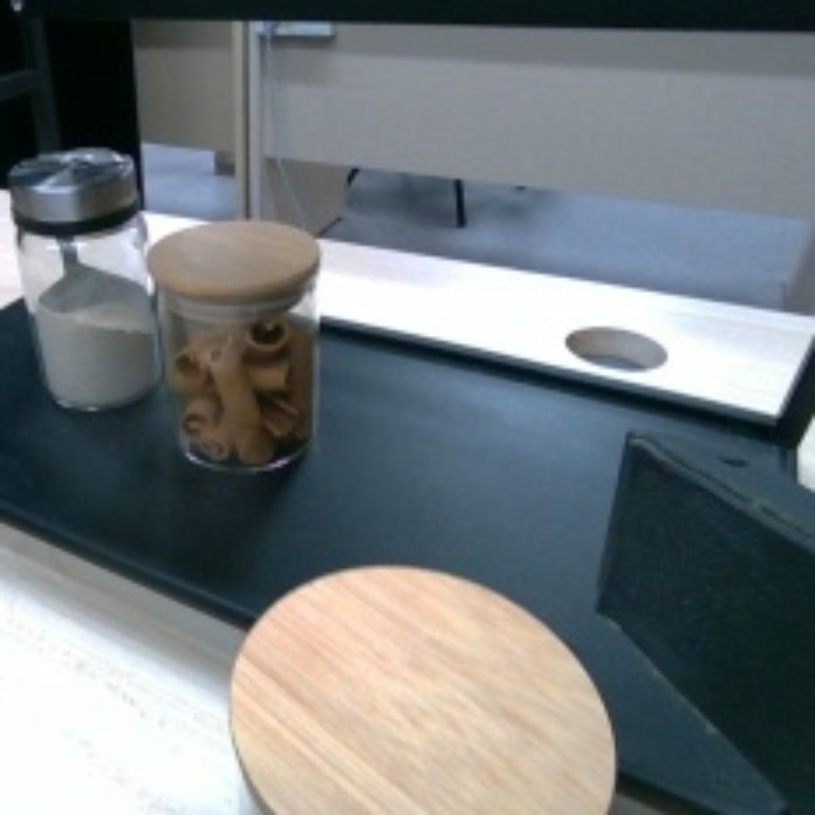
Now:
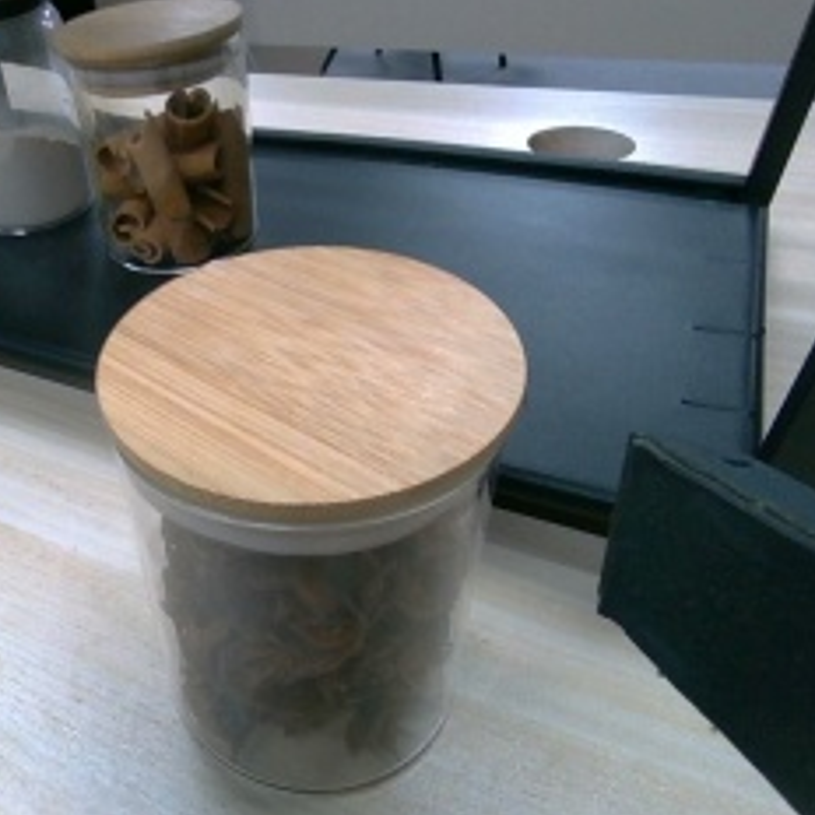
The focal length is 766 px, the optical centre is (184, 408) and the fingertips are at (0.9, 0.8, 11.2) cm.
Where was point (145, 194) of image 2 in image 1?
[217, 398]
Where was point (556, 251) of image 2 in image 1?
[597, 481]
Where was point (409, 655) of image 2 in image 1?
out of view
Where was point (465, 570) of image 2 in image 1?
out of view
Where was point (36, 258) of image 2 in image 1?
[106, 439]
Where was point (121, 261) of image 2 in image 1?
[186, 452]
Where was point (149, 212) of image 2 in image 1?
[218, 412]
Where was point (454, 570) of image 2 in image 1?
out of view
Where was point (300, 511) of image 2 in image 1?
out of view
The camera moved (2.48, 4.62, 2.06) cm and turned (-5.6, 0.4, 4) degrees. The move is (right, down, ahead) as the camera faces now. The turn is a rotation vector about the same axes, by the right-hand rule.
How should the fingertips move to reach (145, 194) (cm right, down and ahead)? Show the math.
Same point in image 1: (217, 398)
Lens distortion: small
With the camera's turn undone = (217, 398) rotated by (5.6, -0.4, -4) degrees = (208, 321)
Parallax in y = 321 - 194 = 127 px
Pixels from centre = 321 - 408 = -87 px
Depth = (focal length * move down - pixels from centre * move ahead) / parallax = (766 * 4.62 - (-87) * 2.06) / 127 = (3538.92 - (-179.22)) / 127 = 3718.14 / 127 = 29.3 cm
Right of the camera = (x - centre x) * depth / focal length = (145 - 184) * 29.3 / 766 = -1.5 cm
Down from the camera = (y - centre y) * depth / focal length = (194 - 408) * 29.3 / 766 = -8.2 cm
Offset = (right, down, depth) - fingertips = (-1.5, -8.2, 29.3) - (0.9, 0.8, 11.2) = (-2.4, -9.0, 18.1) cm
Between the fingers? no
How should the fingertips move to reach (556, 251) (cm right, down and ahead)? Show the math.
Same point in image 1: (597, 481)
Lens distortion: small
With the camera's turn undone = (597, 481) rotated by (5.6, -0.4, -4) degrees = (590, 377)
Parallax in y = 377 - 251 = 126 px
Pixels from centre = 377 - 408 = -31 px
Depth = (focal length * move down - pixels from centre * move ahead) / parallax = (766 * 4.62 - (-31) * 2.06) / 126 = (3538.92 - (-63.86)) / 126 = 3602.78 / 126 = 28.6 cm
Right of the camera = (x - centre x) * depth / focal length = (556 - 184) * 28.6 / 766 = 13.9 cm
Down from the camera = (y - centre y) * depth / focal length = (251 - 408) * 28.6 / 766 = -5.9 cm
Offset = (right, down, depth) - fingertips = (13.9, -5.9, 28.6) - (0.9, 0.8, 11.2) = (13.0, -6.7, 17.4) cm
Between the fingers? no
